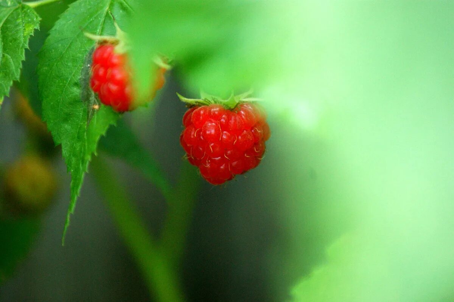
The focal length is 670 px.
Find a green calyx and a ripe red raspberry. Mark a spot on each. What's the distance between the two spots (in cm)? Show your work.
Green calyx: pixel (218, 100), depth ≈ 10.6 cm
Ripe red raspberry: pixel (224, 139), depth ≈ 10.7 cm
Gap in the image plane ≈ 0.6 cm
Depth gap = 10.7 − 10.6 = 0.1 cm
Distance = √(gap in the image plane² + depth gap²) = √(0.6² + 0.1²) = 0.6 cm
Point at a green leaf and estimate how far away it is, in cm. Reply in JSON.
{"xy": [134, 155], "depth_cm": 15.3}
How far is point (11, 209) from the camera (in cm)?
18.5
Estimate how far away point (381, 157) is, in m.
0.071
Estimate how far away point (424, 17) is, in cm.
6.7
